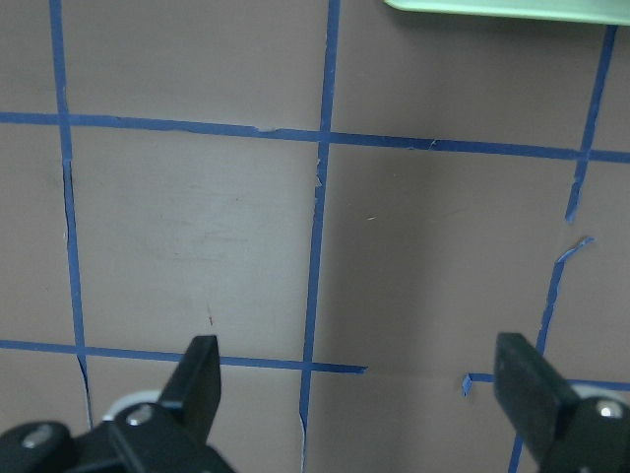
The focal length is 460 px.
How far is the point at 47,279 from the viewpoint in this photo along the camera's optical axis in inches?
18.07

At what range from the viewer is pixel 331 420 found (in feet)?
1.642

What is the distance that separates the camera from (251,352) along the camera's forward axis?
1.570ft

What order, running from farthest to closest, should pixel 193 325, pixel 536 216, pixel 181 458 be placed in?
1. pixel 193 325
2. pixel 536 216
3. pixel 181 458

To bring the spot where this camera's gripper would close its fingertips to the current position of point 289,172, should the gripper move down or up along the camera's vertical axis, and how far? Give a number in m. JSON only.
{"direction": "up", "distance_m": 0.096}

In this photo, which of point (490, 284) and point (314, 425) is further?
point (314, 425)

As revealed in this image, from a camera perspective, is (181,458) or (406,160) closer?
(181,458)

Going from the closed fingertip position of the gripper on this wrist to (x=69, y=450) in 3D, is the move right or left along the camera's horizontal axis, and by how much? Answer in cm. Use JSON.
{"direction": "left", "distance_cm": 6.3}

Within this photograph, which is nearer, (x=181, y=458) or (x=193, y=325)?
(x=181, y=458)

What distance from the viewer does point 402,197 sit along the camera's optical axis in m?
0.434

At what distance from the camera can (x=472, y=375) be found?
48.4cm

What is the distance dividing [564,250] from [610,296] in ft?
0.234

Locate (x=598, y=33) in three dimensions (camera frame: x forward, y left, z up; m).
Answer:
(0.394, -0.236, 0.173)

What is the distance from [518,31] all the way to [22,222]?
19.24 inches

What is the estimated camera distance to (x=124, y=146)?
0.423 m

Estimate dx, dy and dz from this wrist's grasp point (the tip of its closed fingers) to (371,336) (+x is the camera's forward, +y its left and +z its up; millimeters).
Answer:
(314, -38, -66)

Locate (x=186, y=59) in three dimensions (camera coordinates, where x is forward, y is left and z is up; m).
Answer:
(0.403, 0.120, 0.153)

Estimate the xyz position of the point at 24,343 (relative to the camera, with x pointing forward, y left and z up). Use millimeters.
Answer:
(479, 313, -114)

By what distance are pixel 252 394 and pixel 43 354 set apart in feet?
0.732

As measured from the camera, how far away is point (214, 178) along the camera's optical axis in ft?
1.411

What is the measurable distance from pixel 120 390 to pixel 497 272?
412 mm

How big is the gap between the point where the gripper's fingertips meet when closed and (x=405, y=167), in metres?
0.293

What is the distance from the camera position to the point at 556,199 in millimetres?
433

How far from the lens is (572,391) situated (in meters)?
0.110

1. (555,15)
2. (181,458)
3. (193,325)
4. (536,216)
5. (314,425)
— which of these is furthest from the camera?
(314,425)

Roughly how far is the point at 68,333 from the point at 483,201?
0.438m

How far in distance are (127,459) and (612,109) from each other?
0.466m
